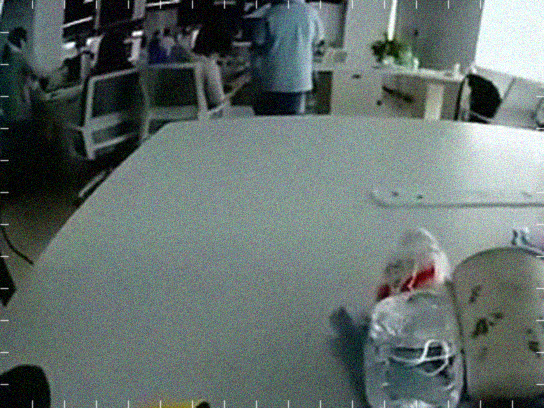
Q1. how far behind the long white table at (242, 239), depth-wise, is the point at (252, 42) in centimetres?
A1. 217

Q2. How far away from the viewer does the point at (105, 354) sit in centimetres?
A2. 26

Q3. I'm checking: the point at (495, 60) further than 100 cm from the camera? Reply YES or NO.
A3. YES.

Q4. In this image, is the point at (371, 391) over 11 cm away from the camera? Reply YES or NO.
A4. YES.

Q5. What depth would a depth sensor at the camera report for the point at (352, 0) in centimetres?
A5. 497

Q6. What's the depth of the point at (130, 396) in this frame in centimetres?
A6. 22

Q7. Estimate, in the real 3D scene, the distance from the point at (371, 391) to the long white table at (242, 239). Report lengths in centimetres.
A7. 25

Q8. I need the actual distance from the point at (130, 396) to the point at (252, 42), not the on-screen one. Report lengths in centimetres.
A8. 269

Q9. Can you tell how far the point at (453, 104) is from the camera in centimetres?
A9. 345

